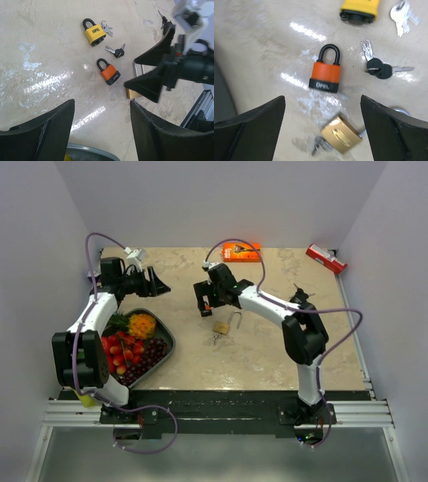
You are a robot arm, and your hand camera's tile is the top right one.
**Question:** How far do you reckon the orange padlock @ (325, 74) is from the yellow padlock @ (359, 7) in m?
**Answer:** My estimate is 0.097 m.

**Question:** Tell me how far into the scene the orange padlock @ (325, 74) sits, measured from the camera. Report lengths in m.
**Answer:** Its depth is about 0.196 m.

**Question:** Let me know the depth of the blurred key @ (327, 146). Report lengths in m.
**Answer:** The camera is 0.242 m from the blurred key @ (327, 146).

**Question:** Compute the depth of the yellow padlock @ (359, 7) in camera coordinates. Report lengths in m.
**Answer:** I'd estimate 0.163 m.

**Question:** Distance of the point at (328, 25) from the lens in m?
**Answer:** That's 0.203 m.

